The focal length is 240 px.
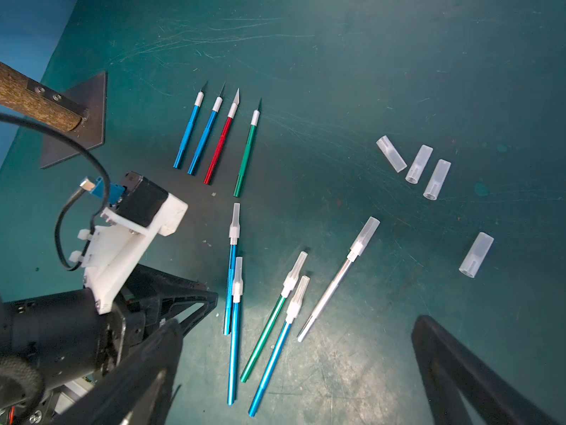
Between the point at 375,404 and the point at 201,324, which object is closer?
the point at 375,404

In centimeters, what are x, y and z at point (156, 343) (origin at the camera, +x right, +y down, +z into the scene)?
(-4.3, 4.1, 8.6)

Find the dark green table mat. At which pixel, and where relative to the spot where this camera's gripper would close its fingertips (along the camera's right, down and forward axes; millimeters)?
[356,55], offset (93, -237, 201)

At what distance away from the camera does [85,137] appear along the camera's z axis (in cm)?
42.5

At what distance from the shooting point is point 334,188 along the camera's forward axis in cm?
27.7

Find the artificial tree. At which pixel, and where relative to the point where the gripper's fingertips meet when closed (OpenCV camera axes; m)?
[77, 124], offset (-0.371, -0.192, 0.337)

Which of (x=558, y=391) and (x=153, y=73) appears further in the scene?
(x=153, y=73)

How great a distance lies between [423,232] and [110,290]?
27.4 centimetres

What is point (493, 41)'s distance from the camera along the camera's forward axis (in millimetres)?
251

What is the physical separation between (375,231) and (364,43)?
230 millimetres

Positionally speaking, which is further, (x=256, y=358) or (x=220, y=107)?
(x=220, y=107)

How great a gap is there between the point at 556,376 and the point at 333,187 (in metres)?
0.243

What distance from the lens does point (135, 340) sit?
17.3 cm

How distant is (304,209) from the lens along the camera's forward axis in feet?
0.931

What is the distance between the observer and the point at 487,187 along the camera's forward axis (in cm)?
23.0

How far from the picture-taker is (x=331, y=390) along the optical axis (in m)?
0.244

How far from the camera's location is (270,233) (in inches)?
11.48

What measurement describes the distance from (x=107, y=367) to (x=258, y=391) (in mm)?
148

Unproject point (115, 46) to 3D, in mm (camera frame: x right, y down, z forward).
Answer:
(-318, -295, 453)
